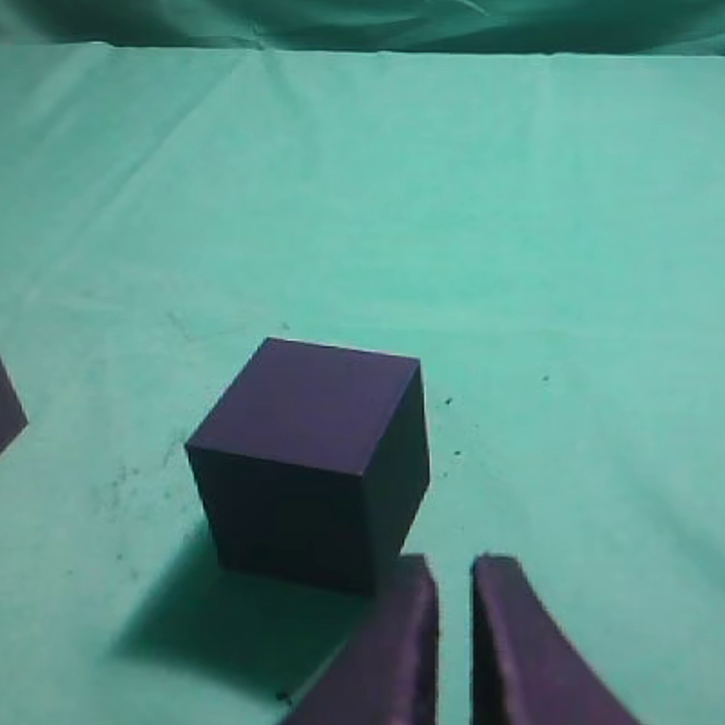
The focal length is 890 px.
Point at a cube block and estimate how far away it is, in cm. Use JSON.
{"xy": [314, 468], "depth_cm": 24.0}
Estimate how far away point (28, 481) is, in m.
0.32
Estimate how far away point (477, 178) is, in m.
0.49
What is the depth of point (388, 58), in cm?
63.4
